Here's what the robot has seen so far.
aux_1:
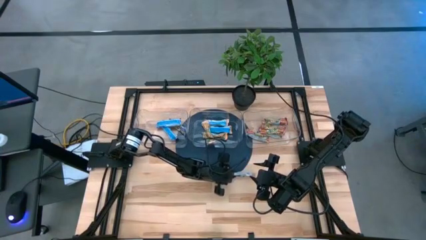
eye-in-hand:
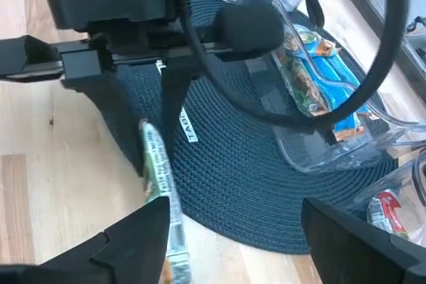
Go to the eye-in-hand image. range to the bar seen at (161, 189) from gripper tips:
7.5 centimeters
